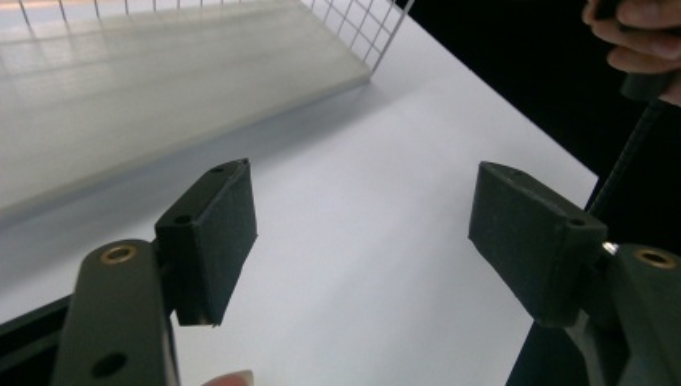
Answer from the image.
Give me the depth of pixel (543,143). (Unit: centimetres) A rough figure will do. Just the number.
52

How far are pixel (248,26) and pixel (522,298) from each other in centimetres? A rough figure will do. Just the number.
39

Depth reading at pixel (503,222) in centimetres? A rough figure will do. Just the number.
9

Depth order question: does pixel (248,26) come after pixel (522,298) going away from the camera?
yes

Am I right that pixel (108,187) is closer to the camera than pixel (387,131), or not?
yes

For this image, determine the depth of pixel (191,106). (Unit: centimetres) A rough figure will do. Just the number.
29

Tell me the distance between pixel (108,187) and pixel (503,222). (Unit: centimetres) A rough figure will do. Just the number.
26

